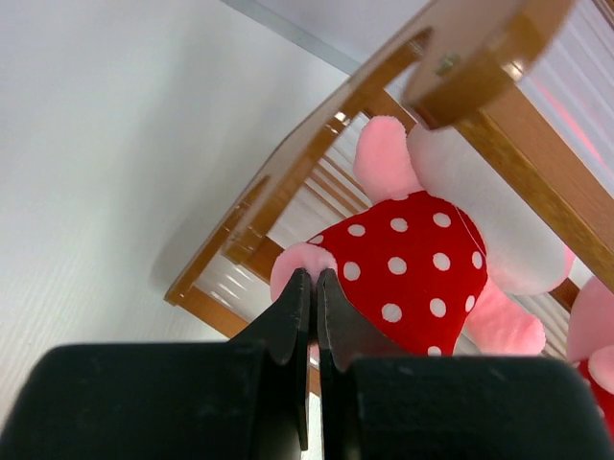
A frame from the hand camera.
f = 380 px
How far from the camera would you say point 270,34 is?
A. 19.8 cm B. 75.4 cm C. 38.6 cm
C
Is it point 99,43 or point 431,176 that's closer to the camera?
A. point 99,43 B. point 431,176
B
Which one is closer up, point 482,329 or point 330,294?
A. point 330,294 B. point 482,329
A
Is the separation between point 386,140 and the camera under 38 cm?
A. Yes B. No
A
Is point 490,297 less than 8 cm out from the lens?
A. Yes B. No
B
